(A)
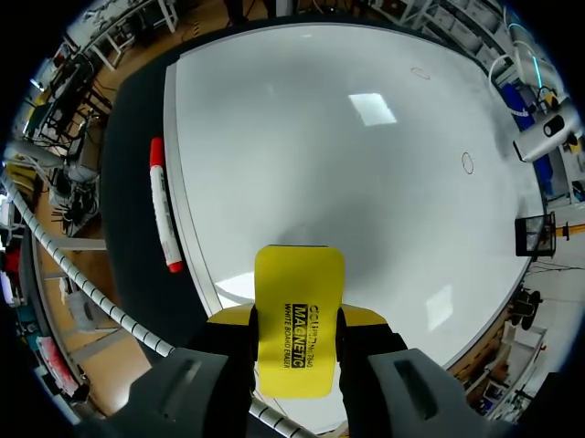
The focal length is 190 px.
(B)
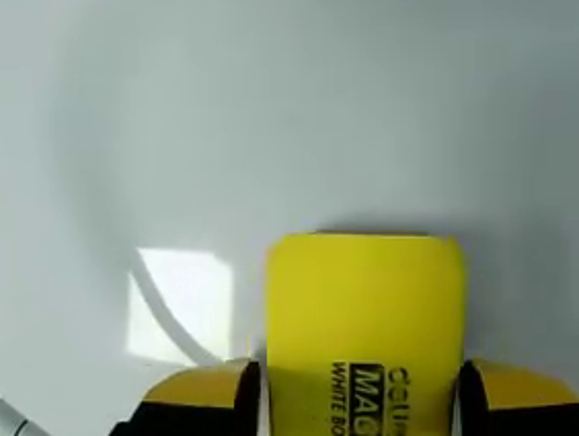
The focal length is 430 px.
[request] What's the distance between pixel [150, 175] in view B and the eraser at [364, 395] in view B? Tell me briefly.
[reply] It comes to 3.8 inches.
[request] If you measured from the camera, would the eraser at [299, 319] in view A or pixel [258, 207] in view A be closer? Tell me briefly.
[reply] That would be the eraser at [299, 319] in view A.
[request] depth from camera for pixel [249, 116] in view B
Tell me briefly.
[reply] About 5.4 inches.
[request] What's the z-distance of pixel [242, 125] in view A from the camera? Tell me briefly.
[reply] I'd say 6.5 inches.
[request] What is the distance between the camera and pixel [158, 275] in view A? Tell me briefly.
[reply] About 5.8 inches from the camera.
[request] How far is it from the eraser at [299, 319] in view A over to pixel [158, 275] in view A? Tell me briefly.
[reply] About 5.9 inches apart.
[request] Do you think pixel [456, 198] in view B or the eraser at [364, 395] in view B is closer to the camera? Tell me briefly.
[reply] the eraser at [364, 395] in view B
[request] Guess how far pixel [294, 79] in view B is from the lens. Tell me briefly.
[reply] That's 5.4 inches.
